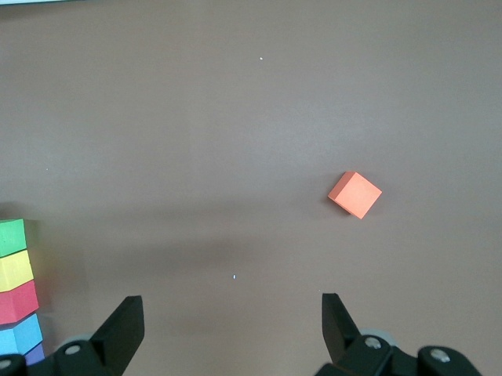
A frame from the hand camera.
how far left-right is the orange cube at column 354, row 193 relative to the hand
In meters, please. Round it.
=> 0.19 meters to the right
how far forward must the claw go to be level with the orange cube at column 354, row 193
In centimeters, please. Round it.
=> 37 centimeters
